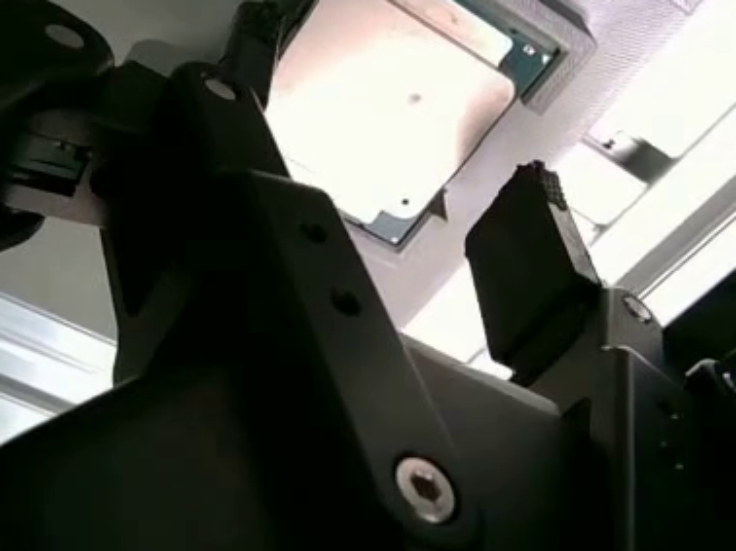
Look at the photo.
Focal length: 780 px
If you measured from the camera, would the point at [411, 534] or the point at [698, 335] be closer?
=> In the comparison between the point at [411, 534] and the point at [698, 335], the closer to the camera is the point at [411, 534].
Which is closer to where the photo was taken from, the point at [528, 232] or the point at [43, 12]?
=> In the depth comparison of the point at [528, 232] and the point at [43, 12], the closer one is the point at [43, 12].
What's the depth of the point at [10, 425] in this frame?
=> The point at [10, 425] has a depth from the camera of 24 cm.
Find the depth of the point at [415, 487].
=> Along the camera's viewing axis, the point at [415, 487] is 7 cm out.
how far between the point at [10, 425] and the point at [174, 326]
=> The 3D distance between the point at [10, 425] and the point at [174, 326] comes to 17 cm.
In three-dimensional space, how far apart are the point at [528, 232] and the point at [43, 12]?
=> A straight line from the point at [528, 232] to the point at [43, 12] would be 9 cm long.
